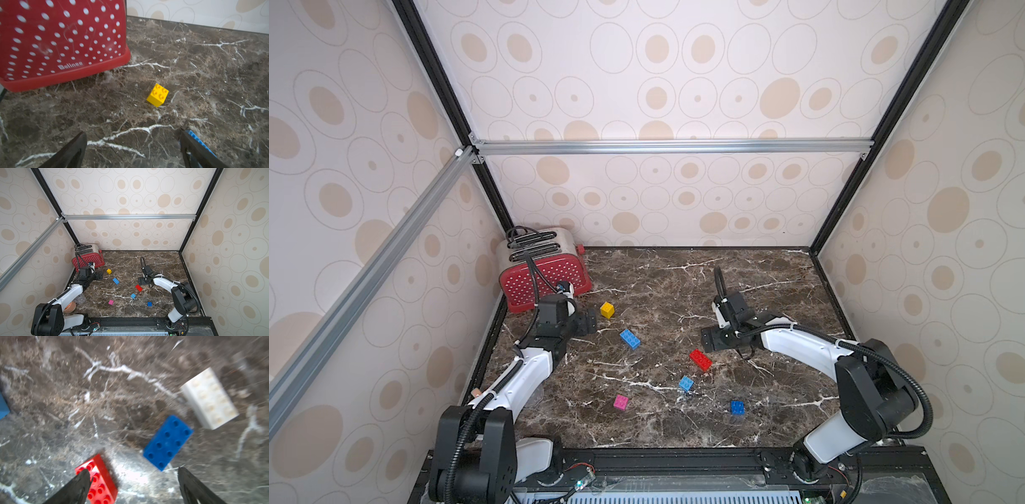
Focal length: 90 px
Input: I want to know how far pixel 143,154 is from the yellow brick at 157,95.
Output: Approx. 114 millimetres
Input: For my depth test, please say which of the yellow brick at 157,95 and the toaster at 62,43 is the farther object.
Output: The yellow brick
Input: Need to know the nearer one: pixel 143,154 or pixel 194,115.
Output: Pixel 143,154
Input: Pixel 187,32 nearer to the lens than pixel 197,85? (Y/N)
Output: N
Input: How far back from the lens is pixel 33,100?
Output: Approx. 205 millimetres
Input: Give me the range from the camera to pixel 239,24.
Output: Approx. 421 millimetres
Input: Between pixel 33,100 and pixel 239,24, how far is it?
Output: Approx. 784 millimetres
Input: What's the depth to pixel 40,128?
Output: Approx. 186 millimetres
